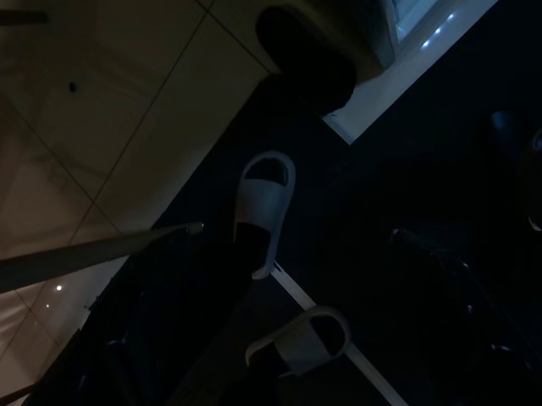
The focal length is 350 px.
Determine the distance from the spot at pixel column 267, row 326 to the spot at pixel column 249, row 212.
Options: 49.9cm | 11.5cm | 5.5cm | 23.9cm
23.9cm
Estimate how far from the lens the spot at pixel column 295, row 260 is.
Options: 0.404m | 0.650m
0.650m
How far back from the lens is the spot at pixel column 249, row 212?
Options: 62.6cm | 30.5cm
62.6cm
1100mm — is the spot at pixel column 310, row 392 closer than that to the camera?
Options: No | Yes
Yes
